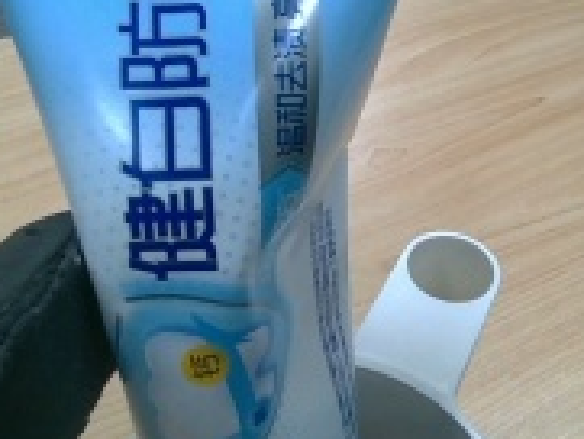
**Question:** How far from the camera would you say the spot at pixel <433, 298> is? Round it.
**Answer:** 6 inches.

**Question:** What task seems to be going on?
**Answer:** A gripper seems to be moving a toothpaste tube to or from a white cup.

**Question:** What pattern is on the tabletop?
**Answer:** Woodgrain

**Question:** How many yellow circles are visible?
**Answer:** Just one

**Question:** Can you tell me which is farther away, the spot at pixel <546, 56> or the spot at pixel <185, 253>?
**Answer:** The spot at pixel <546, 56>.

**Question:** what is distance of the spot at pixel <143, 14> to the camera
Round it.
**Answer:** 3 inches.

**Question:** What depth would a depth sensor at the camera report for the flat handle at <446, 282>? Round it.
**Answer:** 6 inches.

